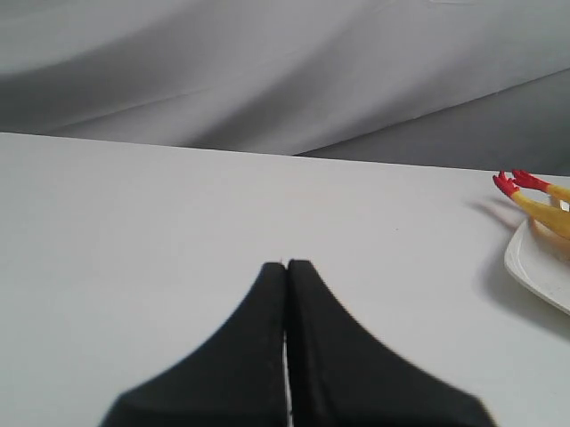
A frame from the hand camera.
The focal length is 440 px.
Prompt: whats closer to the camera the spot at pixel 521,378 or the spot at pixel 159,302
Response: The spot at pixel 521,378

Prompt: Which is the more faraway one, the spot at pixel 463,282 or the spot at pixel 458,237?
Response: The spot at pixel 458,237

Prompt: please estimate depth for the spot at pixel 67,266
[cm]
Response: 42.7 centimeters

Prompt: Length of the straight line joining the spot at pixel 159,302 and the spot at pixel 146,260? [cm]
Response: 6.6 centimeters

